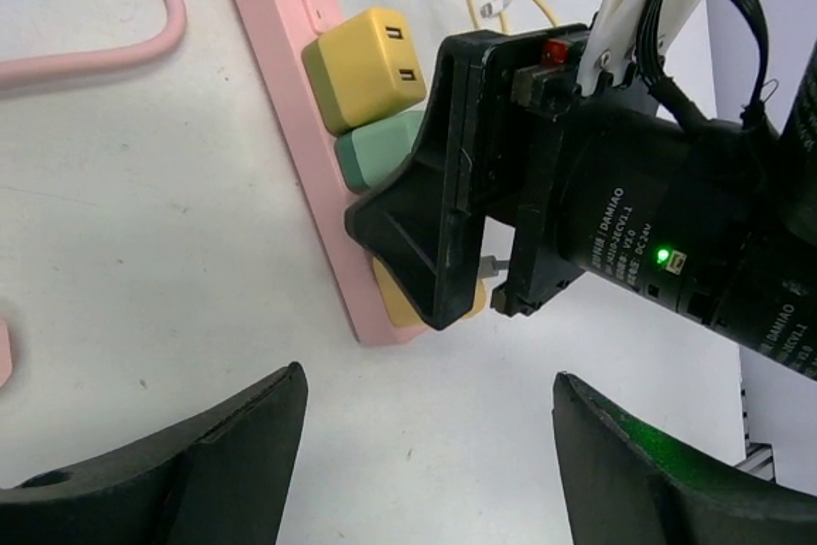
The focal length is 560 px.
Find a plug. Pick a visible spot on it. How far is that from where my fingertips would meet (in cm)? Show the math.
Where the fingertips would meet: at (428, 382), depth ≈ 14.9 cm
Plug: at (362, 68), depth ≈ 24.1 cm
Ahead = object depth − fingertip depth = 24.1 − 14.9 = 9.2 cm
Right of the fingertips ≈ -3.2 cm
Down from the fingertips ≈ -12.6 cm
Straight-line distance = √(ahead² + right² + down²) = √(9.2² + (-3.2)² + (-12.6)²) = 15.9 cm
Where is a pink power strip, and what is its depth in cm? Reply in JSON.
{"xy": [287, 9], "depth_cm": 25.3}
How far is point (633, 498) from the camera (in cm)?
8.5
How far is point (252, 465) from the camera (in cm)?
11.0
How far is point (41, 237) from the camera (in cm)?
20.8
